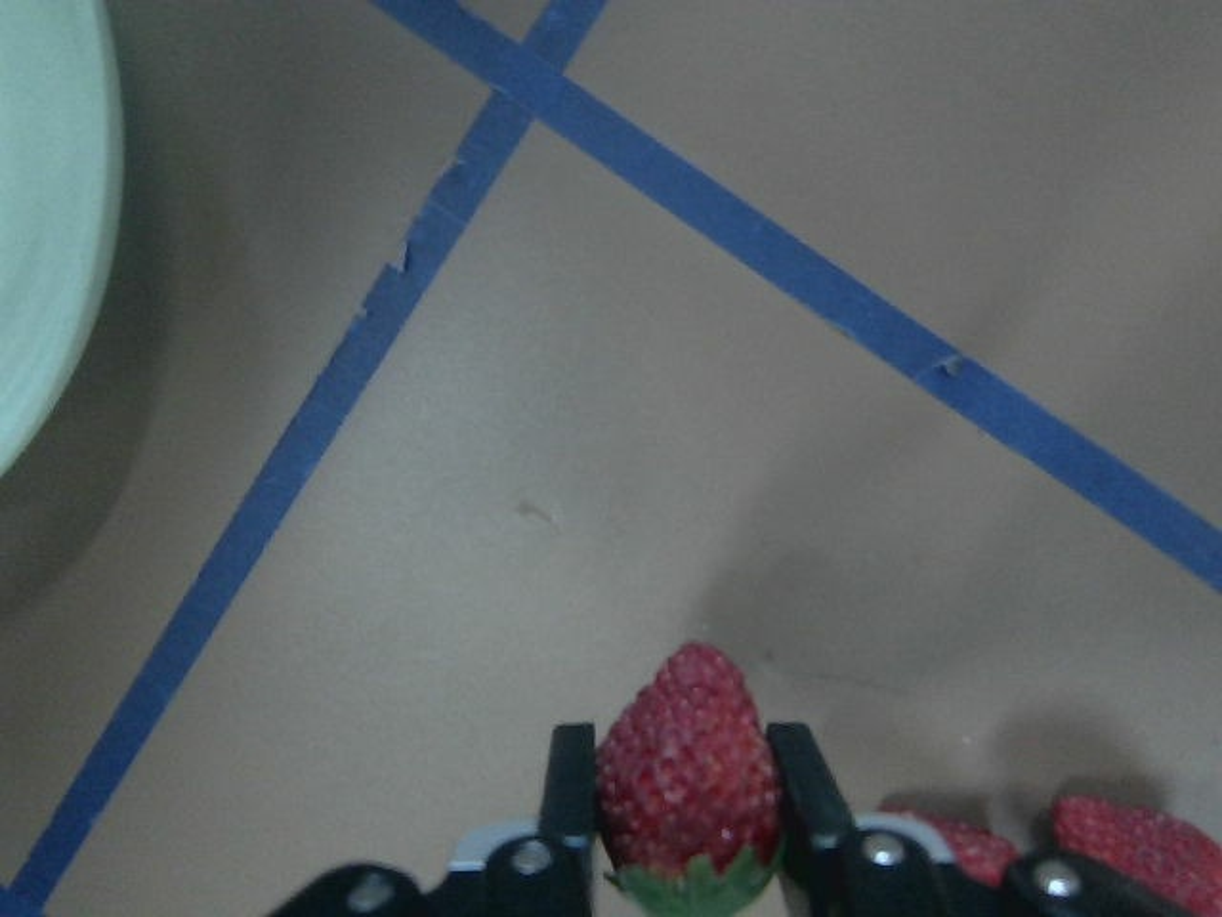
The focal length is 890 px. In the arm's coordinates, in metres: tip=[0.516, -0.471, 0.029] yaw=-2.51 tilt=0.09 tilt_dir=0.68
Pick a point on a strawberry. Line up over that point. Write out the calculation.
Strawberry: at (690, 784)
Going straight down, the gripper lands at: (681, 781)
Gap right in the image ≈ 0.003 m
Gap up in the image ≈ 0.014 m
Image right, in the arm's axes = (cos(yaw), sin(yaw)) = (cos(-2.51), sin(-2.51)) = (-0.807, -0.590)
Image up, in the arm's axes = (-sin(yaw), cos(yaw)) = (0.590, -0.807)
Move = gap right * image right + gap up * image up = 0.003 * (-0.807, -0.590) + 0.014 * (0.590, -0.807) = (0.006, -0.013) m
Target = tip + move = (0.516, -0.471) + (0.006, -0.013) = (0.522, -0.484) m
Length of the move = sqrt(0.006^2 + (-0.013)^2) = 0.014 m
Lined up before moving (within 0.02 m)? 0.014 < 0.02, so yes
